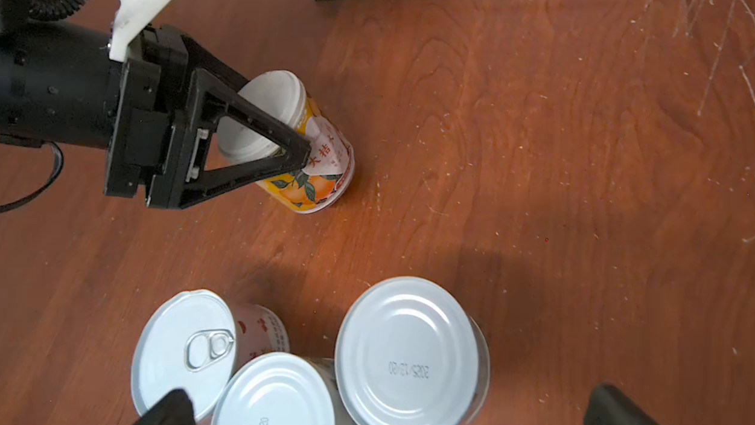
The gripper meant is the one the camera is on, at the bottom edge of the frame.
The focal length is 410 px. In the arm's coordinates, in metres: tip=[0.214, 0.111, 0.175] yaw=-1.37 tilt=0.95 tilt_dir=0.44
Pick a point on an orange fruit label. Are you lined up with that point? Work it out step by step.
Orange fruit label: at (317, 163)
Going straight down, the gripper lands at: (458, 397)
Error right in the image ≈ -0.082 m
Error up in the image ≈ 0.129 m
Image right, in the arm's axes = (cos(yaw), sin(yaw)) = (cos(-1.37), sin(-1.37)) = (0.199, -0.980)
Image up, in the arm's axes = (-sin(yaw), cos(yaw)) = (0.980, 0.199)
Move = error right × image right + error up × image up = -0.082 × (0.199, -0.980) + 0.129 × (0.980, 0.199) = (0.110, 0.106) m
Goal = tip + move = (0.214, 0.111) + (0.110, 0.106) = (0.324, 0.217) m
Distance to move = √(0.110² + 0.106²) = 0.153 m
Lined up (within 0.02 m)? 0.153 ≥ 0.02, so no
